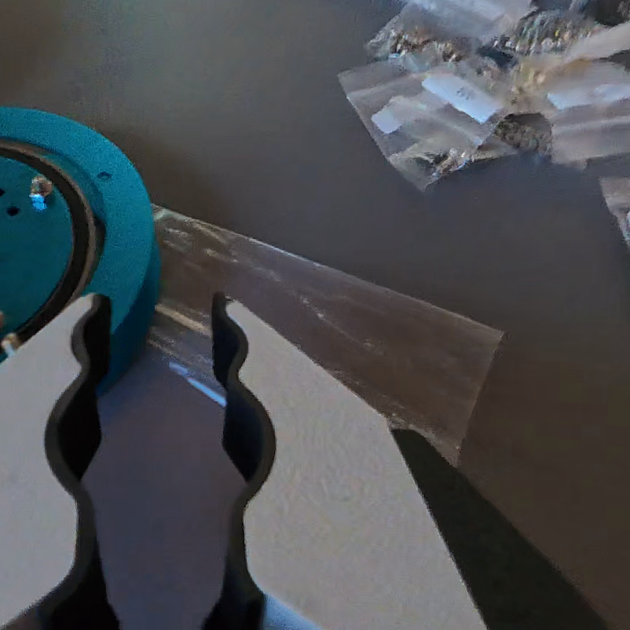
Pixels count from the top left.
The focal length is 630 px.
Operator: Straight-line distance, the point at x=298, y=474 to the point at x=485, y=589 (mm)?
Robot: 26 mm.
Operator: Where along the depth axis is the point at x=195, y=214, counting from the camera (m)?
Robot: 0.227 m.
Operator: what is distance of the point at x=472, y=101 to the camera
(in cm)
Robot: 24.5 cm.
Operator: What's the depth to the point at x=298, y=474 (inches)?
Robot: 3.4 in.
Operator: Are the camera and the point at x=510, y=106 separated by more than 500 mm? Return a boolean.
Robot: False
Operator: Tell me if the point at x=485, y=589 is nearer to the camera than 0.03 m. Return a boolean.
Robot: False
